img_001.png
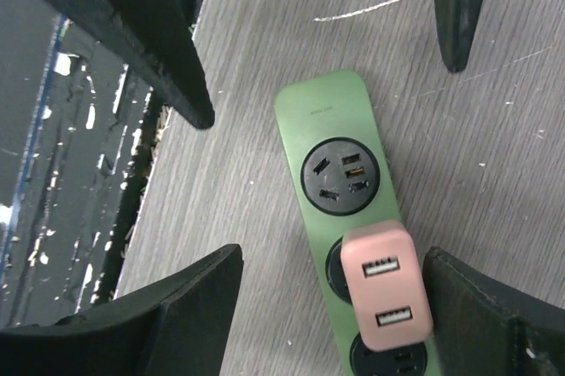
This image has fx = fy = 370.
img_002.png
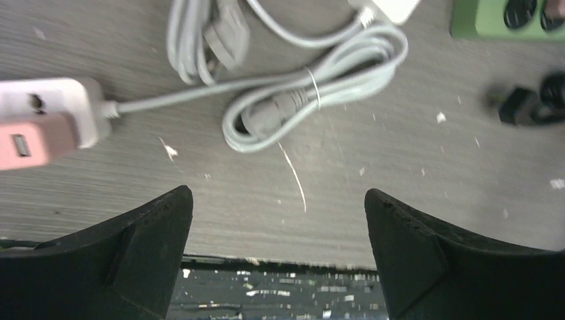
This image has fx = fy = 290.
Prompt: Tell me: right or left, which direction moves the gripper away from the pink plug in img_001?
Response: left

